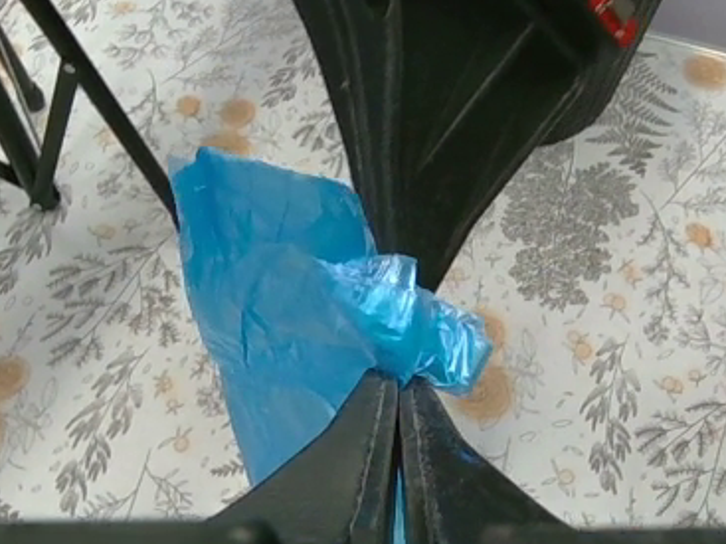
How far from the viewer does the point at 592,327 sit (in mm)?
522

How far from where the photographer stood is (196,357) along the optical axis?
507 mm

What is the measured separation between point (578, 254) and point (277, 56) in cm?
29.8

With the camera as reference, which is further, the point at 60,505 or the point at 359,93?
the point at 60,505

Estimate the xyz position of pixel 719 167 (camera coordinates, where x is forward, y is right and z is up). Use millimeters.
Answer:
(600, 282, 83)

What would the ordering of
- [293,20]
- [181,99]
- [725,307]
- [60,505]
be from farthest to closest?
[293,20], [181,99], [725,307], [60,505]

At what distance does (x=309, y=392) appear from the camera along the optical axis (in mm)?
159

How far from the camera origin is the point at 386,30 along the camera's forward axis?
0.181 meters

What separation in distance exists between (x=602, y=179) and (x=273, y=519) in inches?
21.93

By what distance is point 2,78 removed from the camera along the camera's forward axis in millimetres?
477

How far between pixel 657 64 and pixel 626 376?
0.304 m

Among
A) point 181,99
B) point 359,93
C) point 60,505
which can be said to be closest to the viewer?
point 359,93

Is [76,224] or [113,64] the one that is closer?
[76,224]

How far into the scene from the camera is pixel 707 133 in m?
0.618

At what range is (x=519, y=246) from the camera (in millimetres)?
557

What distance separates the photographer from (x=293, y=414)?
0.166 metres

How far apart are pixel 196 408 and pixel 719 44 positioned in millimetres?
580

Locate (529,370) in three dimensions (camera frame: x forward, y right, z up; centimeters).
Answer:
(50.5, 11.0, -6.5)

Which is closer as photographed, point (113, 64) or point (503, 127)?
point (503, 127)

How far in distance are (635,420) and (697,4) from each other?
0.419m

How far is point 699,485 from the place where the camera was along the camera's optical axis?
46.5 centimetres

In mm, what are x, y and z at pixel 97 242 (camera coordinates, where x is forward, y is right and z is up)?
(553, -185, 20)

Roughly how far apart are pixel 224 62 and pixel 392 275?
55.0 cm
